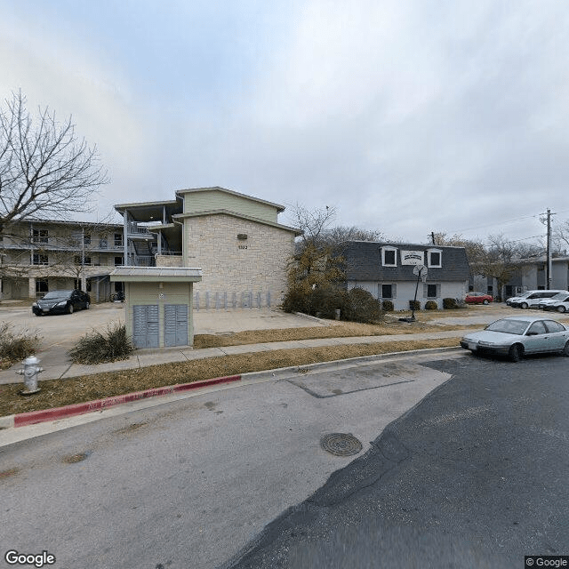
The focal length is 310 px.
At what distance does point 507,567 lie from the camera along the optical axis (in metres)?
2.37

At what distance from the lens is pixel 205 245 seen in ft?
73.6

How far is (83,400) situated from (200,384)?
215 centimetres

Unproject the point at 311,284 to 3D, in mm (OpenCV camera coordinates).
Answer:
(1685, -28, 19281)

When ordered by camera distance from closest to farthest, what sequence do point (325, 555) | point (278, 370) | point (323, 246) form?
point (325, 555) < point (278, 370) < point (323, 246)

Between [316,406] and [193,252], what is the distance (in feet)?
60.5

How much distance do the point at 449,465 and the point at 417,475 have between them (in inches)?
20.3

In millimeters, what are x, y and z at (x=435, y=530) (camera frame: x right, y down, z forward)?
(1329, 2167, 2736)

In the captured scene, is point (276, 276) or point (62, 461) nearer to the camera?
point (62, 461)

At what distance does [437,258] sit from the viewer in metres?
28.0

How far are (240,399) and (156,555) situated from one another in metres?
3.57

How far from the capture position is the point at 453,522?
282cm

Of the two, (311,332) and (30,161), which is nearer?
(30,161)

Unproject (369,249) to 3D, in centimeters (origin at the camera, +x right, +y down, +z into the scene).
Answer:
(703, -291, 2570)

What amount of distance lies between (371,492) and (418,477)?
0.65 meters

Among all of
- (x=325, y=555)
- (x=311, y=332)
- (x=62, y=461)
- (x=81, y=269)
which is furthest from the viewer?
(x=81, y=269)

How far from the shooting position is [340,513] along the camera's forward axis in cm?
294

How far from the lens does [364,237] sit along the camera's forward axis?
165 ft

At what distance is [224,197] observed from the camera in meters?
26.9

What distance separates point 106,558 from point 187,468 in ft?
4.28

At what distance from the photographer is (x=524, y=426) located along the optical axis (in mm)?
4863

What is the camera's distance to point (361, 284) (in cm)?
2548
